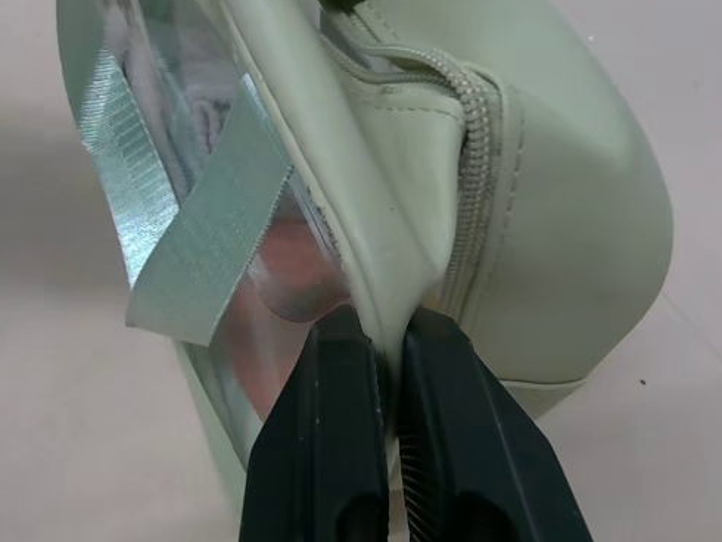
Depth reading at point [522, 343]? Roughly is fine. 5 in.
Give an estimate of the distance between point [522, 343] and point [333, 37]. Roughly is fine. 3 in.
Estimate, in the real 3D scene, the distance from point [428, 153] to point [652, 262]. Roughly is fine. 2 in.
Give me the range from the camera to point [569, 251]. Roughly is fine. 4 in.
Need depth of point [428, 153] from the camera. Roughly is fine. 4 in.
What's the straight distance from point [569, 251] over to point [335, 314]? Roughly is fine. 2 in.
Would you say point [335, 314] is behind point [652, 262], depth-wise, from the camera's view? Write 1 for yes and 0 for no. 0
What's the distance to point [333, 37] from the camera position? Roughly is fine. 4 in.
